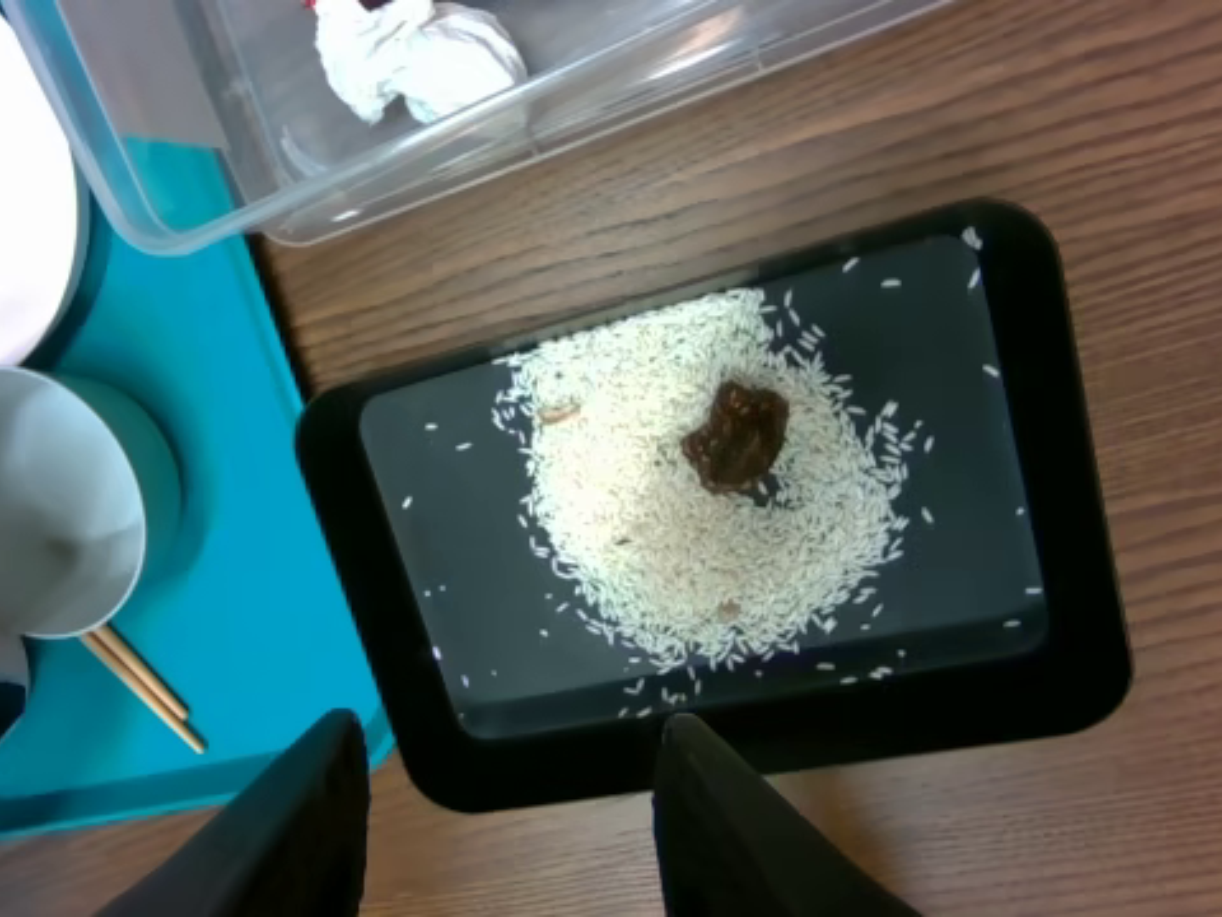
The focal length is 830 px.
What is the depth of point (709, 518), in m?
0.329
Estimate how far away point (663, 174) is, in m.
0.309
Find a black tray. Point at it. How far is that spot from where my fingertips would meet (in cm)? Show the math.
Where the fingertips would meet: at (505, 759), depth ≈ 9.5 cm
Black tray: at (991, 645), depth ≈ 32.0 cm
Forward = object depth - fingertip depth = 32.0 - 9.5 = 22.5 cm
Right of the fingertips ≈ 18.9 cm
Down from the fingertips ≈ 3.9 cm
Distance = √(forward² + right² + down²) = √(22.5² + 18.9² + 3.9²) = 29.6 cm
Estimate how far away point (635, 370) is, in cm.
32.2
